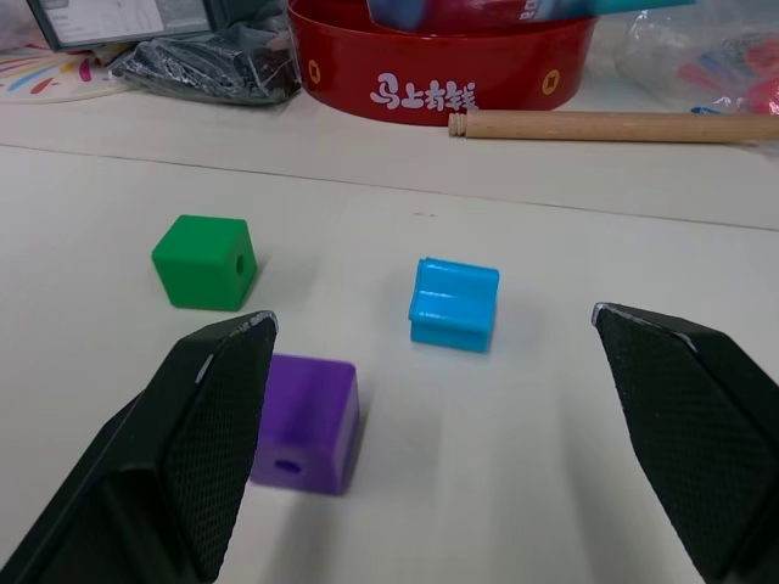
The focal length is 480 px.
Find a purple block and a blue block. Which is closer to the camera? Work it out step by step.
Purple block: pixel (304, 422), depth ≈ 13.0 cm
Blue block: pixel (453, 302), depth ≈ 17.8 cm
Compare the depths: 13.0 < 17.8
Answer: purple block
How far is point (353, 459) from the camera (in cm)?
14.8
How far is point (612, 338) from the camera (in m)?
0.098
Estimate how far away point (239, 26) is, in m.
0.386
